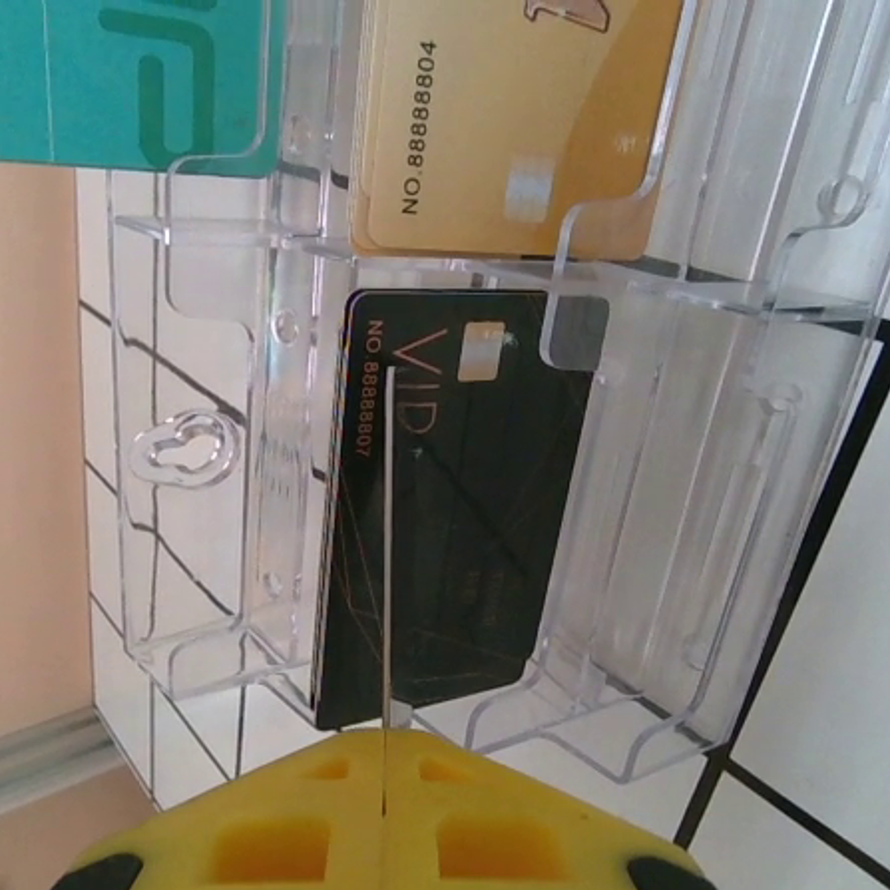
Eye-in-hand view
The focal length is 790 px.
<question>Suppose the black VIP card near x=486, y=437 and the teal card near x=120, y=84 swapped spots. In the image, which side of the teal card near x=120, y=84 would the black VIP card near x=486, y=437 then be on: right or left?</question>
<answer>left</answer>
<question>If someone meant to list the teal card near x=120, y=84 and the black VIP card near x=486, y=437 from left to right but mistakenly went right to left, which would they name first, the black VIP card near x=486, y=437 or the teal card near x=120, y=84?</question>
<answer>the black VIP card</answer>
